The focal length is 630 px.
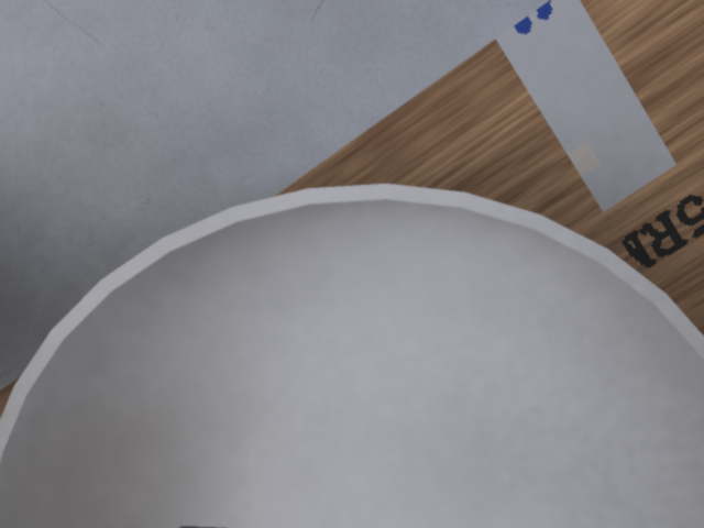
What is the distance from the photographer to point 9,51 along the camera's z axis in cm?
15.9

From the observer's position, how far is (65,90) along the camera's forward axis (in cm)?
16.1

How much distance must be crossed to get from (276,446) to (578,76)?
0.13 m

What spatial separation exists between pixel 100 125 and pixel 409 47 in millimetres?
82

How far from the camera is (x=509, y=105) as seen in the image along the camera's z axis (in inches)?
6.32

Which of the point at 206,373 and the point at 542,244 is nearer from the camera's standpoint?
the point at 542,244

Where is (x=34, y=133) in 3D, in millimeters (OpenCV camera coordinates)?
(-82, -34, 163)

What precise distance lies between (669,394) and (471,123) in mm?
80

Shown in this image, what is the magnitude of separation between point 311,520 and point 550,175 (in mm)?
117

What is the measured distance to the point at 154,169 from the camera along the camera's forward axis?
16.5 centimetres

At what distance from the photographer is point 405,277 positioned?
0.16 meters

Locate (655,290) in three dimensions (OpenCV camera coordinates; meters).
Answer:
(0.060, 0.005, 0.124)

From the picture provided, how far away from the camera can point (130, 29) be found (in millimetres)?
158

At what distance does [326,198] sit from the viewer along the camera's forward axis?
121 mm

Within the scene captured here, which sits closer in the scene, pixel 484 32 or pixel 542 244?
pixel 542 244

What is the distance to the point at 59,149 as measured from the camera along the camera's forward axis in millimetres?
164
